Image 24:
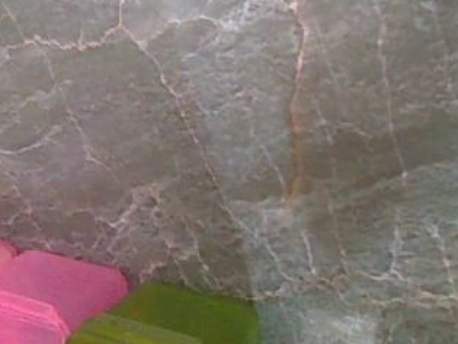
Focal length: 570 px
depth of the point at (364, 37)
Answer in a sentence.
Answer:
I'd estimate 8.6 cm.
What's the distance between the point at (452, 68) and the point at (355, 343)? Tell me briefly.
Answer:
roughly 5.0 cm
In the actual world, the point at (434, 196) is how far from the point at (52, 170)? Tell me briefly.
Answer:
Roughly 7.4 cm in a straight line.
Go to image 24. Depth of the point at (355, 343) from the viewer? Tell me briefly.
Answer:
10.0 cm, roughly.
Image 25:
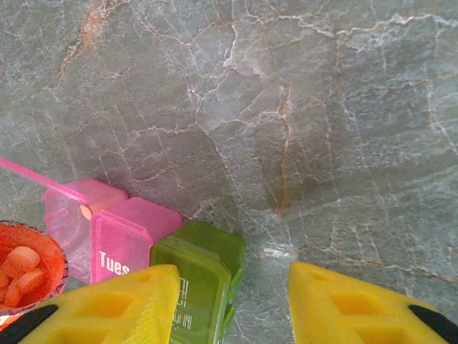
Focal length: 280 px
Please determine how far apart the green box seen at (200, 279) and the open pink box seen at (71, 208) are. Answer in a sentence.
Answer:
It's about 6.5 cm.
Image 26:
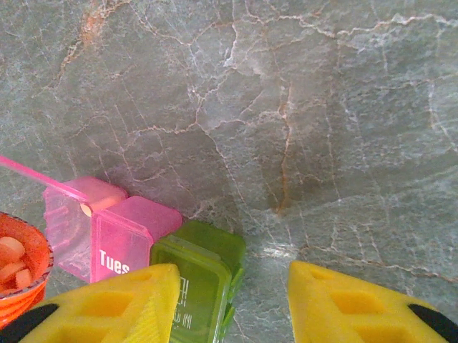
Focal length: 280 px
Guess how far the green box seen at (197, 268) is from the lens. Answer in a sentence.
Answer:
It's roughly 8.7 cm from the lens.
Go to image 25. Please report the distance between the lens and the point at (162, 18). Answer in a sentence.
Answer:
I'd say 9.7 cm.
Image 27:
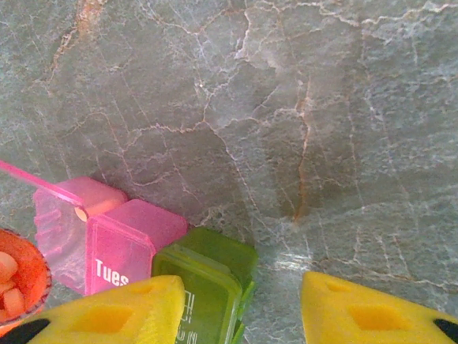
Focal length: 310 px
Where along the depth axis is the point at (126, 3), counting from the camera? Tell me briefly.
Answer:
Close to 10.3 cm.
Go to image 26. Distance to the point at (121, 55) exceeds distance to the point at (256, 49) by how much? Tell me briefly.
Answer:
Roughly 2.1 cm.
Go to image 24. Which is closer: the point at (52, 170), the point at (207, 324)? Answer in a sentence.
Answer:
I'd say the point at (207, 324).
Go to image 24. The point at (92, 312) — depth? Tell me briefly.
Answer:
Roughly 10.1 cm.
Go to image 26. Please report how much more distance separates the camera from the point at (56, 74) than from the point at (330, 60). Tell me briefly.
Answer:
4.6 cm farther.
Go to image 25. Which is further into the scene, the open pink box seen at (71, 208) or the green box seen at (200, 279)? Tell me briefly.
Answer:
Probably the open pink box.
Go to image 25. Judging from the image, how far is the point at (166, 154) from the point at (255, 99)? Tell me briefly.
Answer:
Around 4.3 cm, point to point.
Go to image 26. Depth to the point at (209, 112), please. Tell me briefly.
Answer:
Roughly 9.9 cm.
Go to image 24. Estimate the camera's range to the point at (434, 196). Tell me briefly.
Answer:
8.8 cm from the camera.
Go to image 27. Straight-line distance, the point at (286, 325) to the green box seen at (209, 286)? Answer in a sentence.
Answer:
It comes to 4.0 cm.
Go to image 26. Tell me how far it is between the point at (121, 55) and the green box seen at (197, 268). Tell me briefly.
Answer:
Roughly 8.4 cm.
